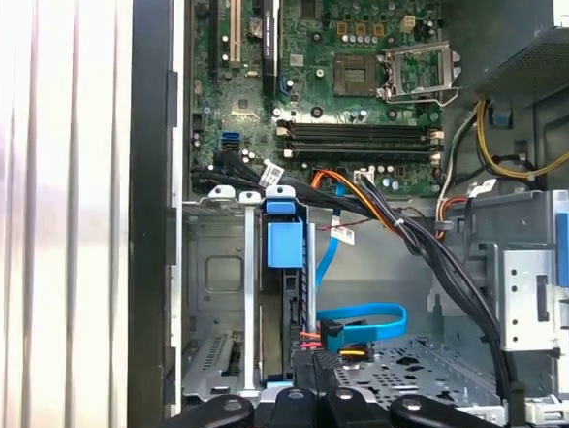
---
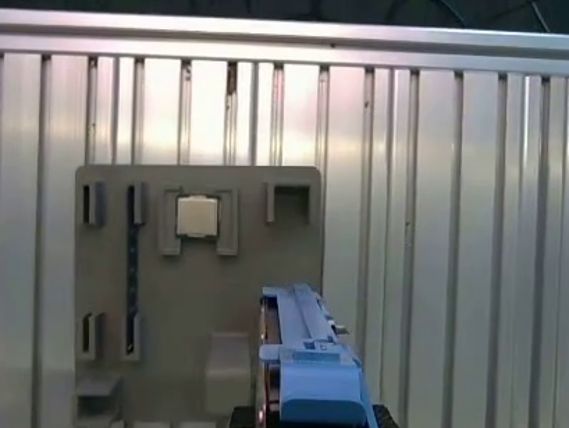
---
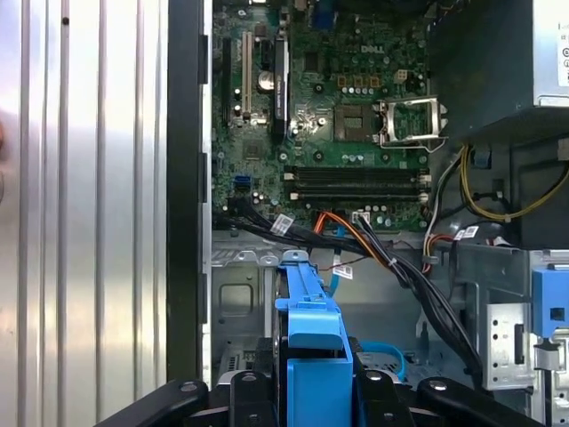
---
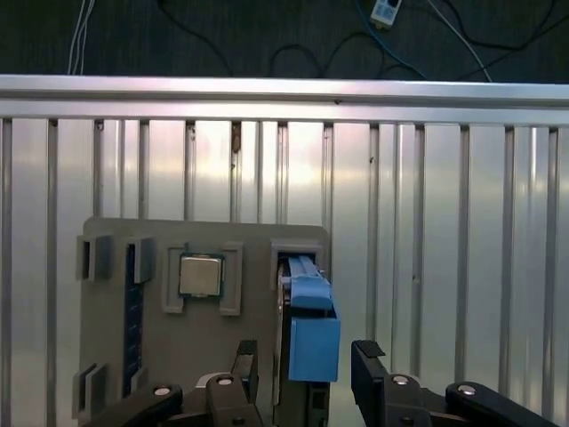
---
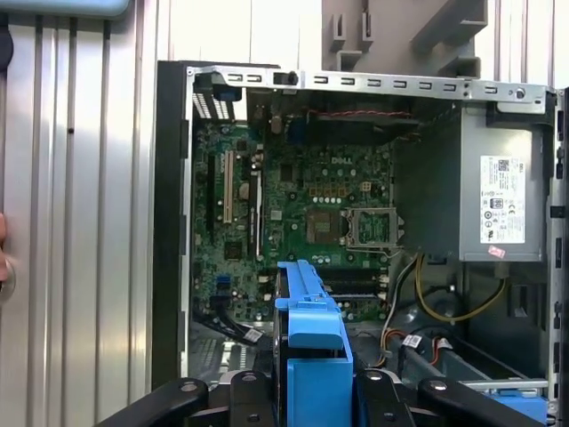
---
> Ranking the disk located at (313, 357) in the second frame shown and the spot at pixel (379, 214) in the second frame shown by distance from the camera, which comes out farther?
spot at pixel (379, 214) in the second frame shown
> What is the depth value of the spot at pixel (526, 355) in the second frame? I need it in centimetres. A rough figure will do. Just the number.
49
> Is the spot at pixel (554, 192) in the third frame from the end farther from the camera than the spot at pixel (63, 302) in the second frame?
No
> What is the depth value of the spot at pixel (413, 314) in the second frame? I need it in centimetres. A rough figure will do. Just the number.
49
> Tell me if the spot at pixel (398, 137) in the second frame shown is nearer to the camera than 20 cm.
No
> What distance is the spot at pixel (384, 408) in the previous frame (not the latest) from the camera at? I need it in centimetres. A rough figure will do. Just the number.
10
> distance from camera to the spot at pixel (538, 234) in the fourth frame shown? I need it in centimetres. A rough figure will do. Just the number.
31
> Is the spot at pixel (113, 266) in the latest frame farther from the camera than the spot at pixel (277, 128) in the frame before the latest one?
Yes
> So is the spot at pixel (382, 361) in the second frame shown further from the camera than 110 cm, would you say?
No
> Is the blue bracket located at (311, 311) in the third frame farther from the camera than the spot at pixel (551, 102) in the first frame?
No
